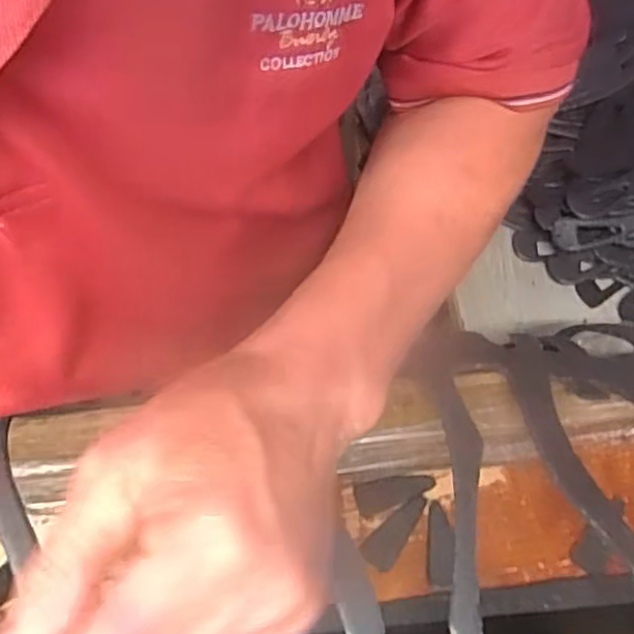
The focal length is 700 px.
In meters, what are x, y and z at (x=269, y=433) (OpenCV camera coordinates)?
(-0.014, 0.036, 0.219)

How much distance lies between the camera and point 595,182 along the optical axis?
0.63 metres

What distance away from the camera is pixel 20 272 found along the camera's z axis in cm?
23.1

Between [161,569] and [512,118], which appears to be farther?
[512,118]

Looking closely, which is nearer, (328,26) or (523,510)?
(328,26)

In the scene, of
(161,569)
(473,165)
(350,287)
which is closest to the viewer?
(161,569)

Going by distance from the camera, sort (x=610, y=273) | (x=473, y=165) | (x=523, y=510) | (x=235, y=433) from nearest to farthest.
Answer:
(x=235, y=433), (x=473, y=165), (x=523, y=510), (x=610, y=273)

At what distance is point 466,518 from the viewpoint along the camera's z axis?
0.27 m

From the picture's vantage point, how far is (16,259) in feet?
0.74

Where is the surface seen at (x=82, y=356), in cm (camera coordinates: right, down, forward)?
(-8.7, 1.4, 26.6)

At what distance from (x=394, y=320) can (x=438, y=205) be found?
5.6 centimetres

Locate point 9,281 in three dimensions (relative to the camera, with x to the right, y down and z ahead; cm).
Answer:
(-9.8, -1.2, 23.0)

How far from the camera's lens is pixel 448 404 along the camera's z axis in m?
0.31

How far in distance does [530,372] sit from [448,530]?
0.09 metres

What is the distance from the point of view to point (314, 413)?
0.797 ft

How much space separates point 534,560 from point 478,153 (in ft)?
0.63

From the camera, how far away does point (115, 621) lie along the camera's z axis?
18.9 centimetres

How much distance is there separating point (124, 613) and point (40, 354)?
0.10 meters

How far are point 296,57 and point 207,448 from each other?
12.8 cm

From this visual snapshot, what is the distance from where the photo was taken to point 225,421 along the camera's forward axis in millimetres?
216

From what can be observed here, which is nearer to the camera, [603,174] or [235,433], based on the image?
[235,433]

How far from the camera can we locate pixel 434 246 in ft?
0.97

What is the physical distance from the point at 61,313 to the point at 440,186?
0.527 ft
